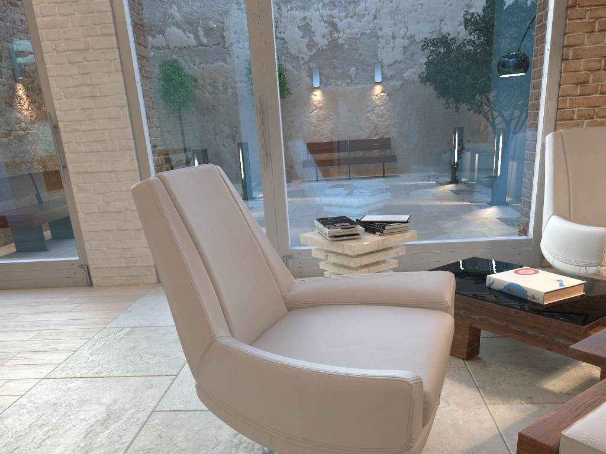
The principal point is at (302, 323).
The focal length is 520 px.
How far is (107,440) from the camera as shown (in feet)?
6.65

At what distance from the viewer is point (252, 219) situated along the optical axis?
2012 mm

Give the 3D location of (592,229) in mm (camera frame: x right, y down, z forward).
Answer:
(1479, -480, 2634)

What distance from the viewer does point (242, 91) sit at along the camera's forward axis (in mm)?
3691

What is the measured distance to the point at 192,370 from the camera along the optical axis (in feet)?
5.41

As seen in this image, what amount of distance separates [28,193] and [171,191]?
308 cm

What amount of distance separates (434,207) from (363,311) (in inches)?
87.6

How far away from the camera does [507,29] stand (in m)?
3.43

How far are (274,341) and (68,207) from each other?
9.85 ft

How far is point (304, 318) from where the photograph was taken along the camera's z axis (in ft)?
6.42

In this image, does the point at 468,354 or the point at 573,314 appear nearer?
the point at 573,314

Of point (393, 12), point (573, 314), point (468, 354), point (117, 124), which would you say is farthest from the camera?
point (117, 124)

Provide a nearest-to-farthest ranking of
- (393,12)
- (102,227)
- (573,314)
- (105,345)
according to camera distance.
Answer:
(573,314) < (105,345) < (393,12) < (102,227)

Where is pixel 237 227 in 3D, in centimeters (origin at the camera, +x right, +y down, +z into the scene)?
(-24, -35, 189)

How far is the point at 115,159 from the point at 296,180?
135 centimetres

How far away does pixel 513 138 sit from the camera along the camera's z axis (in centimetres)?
366

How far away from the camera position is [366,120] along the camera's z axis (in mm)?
3696

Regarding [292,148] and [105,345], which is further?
[292,148]

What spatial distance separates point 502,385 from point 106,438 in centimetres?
167

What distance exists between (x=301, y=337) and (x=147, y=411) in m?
0.87

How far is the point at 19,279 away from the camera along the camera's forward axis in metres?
4.28

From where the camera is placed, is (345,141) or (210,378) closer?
(210,378)

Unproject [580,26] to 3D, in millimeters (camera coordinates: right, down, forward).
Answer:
(1778, -1905, 3308)
